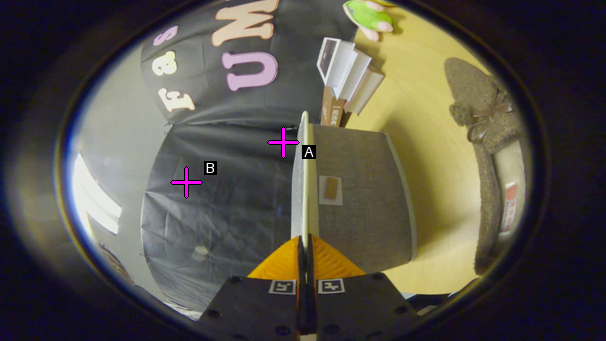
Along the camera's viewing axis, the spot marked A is 39.9 inches out.
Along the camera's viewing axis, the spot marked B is 32.3 inches out.
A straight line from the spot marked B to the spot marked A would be 29.2 inches long.
